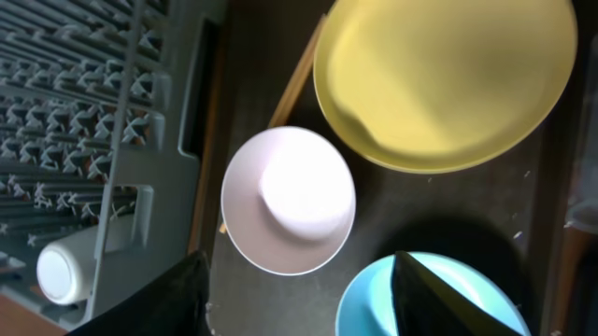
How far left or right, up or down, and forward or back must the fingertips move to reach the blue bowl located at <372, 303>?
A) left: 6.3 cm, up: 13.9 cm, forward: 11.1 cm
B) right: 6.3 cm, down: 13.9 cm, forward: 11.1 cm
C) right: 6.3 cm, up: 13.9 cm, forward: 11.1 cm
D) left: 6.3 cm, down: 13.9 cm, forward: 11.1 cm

B) right: 6.3 cm, down: 13.9 cm, forward: 11.1 cm

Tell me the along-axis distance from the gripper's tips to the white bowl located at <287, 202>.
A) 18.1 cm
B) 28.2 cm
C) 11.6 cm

A) 18.1 cm

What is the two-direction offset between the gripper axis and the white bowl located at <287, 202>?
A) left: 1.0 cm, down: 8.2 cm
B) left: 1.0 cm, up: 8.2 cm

A) left: 1.0 cm, down: 8.2 cm

